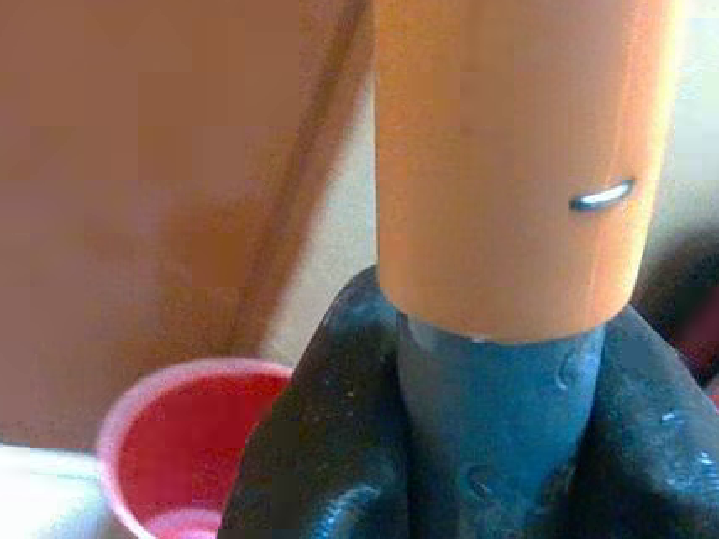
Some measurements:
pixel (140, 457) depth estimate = 73.2 cm
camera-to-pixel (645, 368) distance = 6.3 cm
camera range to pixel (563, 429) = 6.3 cm
